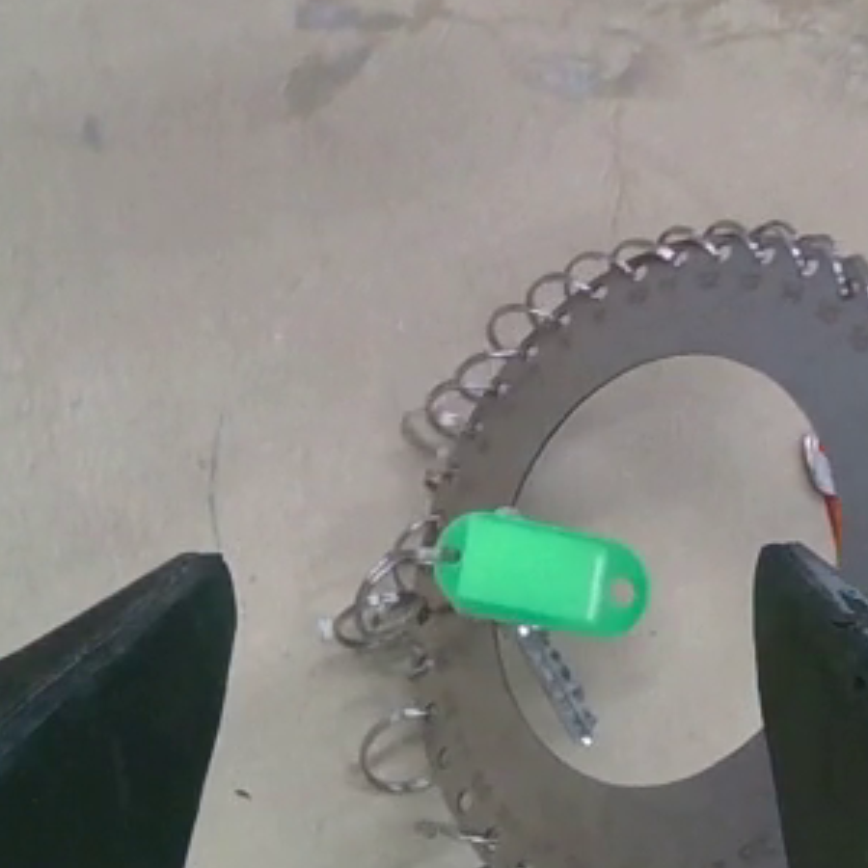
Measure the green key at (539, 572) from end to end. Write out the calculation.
Actual span ≈ 4.8 cm
Opposite edges: (439, 553), (646, 594)
Span in the image = √((646 − 439)² + (594 − 553)²) = 211 px
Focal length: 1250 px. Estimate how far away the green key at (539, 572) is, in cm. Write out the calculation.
Depth = focal length × actual span ÷ span in the image = 1250 × 4.8 ÷ 211 = 28.4 cm
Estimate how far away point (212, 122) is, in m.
0.327
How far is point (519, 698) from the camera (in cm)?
26.2
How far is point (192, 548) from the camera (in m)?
0.284
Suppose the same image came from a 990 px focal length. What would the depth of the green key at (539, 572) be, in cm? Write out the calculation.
Depth = focal length × actual span ÷ span in the image = 990 × 4.8 ÷ 211 = 22.5 cm
